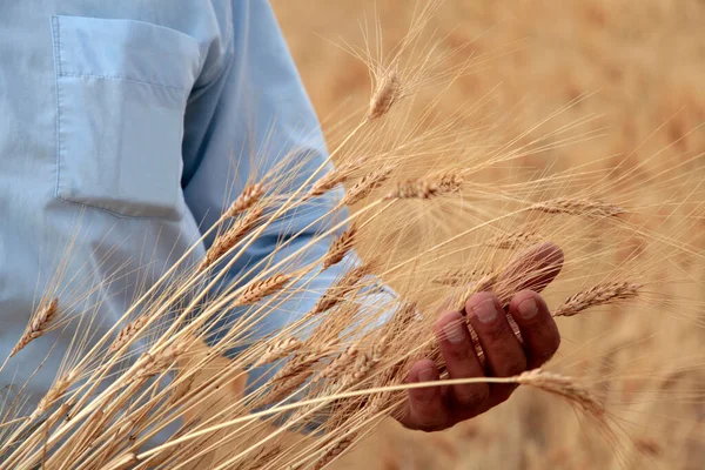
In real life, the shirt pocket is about 135 mm long.
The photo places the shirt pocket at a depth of 872 mm.
